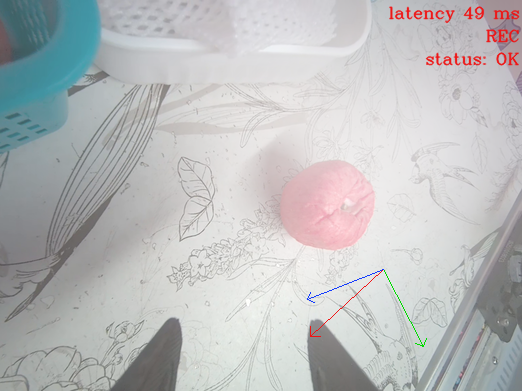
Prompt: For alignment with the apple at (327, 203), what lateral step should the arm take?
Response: 5.8 cm right

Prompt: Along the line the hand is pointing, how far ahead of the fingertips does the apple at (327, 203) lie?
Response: 8.6 cm

